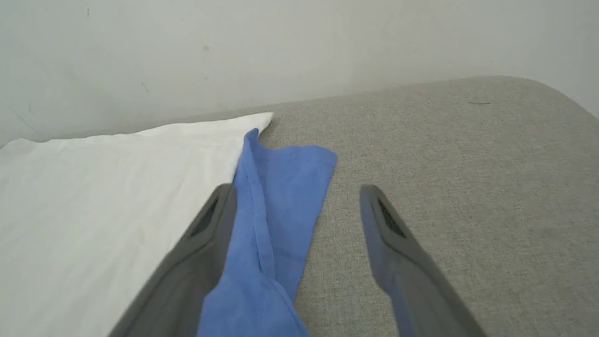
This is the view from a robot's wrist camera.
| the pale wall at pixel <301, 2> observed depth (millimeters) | 435 |
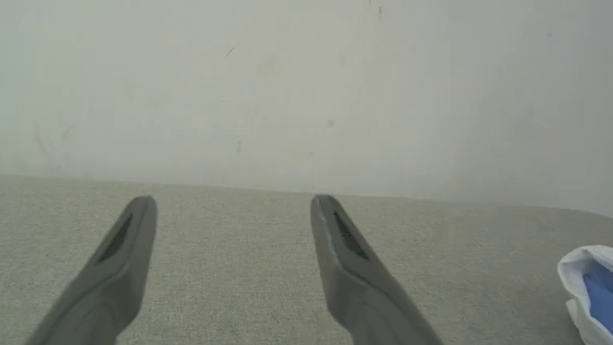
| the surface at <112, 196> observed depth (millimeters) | 364 |
